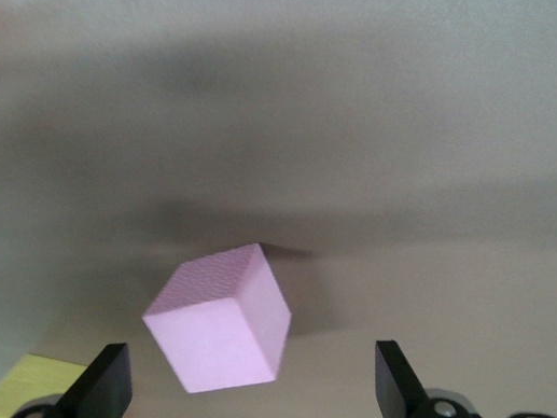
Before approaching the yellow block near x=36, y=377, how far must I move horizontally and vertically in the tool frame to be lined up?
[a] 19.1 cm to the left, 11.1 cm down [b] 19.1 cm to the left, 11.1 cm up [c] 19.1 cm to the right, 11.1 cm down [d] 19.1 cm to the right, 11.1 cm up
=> a
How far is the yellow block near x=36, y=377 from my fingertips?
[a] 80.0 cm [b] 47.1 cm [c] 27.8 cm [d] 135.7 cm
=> c
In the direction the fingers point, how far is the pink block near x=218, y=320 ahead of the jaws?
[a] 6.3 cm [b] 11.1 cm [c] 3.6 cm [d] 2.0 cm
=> a
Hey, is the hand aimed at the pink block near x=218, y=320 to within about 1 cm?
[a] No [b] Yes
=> a
